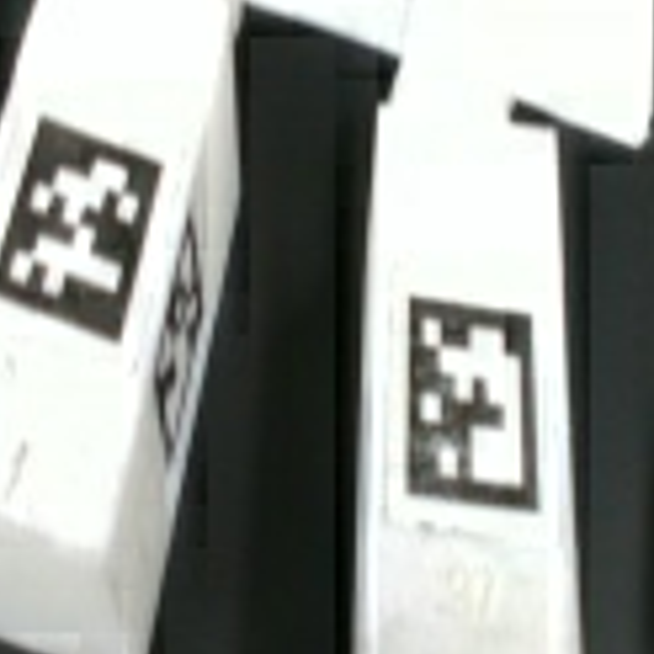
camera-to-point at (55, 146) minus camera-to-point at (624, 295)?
approximately -1.2 inches

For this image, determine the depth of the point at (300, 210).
approximately 6.7 inches

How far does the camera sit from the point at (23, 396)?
approximately 4.8 inches

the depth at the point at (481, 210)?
approximately 5.3 inches

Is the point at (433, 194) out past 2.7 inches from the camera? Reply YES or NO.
YES

